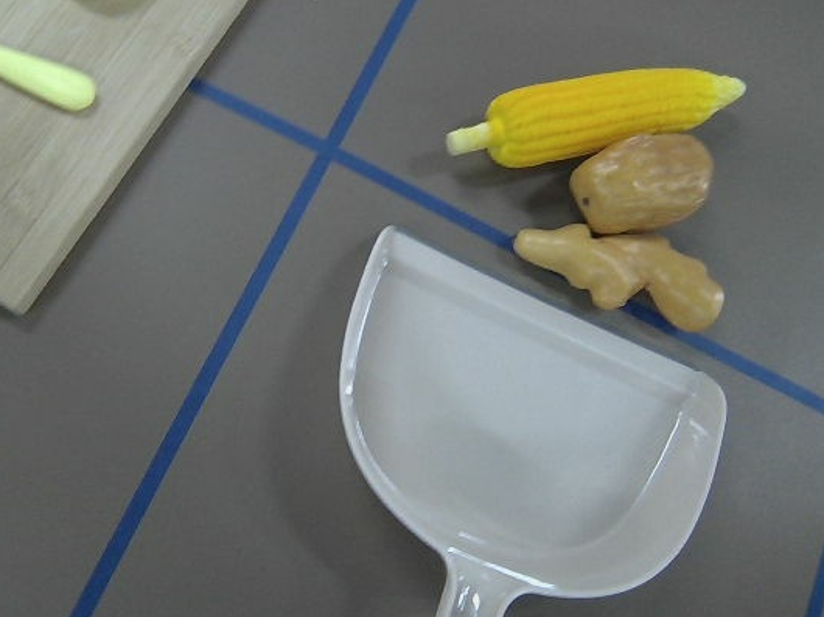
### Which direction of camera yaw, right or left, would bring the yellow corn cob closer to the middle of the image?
Right

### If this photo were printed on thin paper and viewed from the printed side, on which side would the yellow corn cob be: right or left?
Right

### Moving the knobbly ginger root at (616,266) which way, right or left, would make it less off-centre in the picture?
Left

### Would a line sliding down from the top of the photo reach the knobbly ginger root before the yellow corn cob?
No

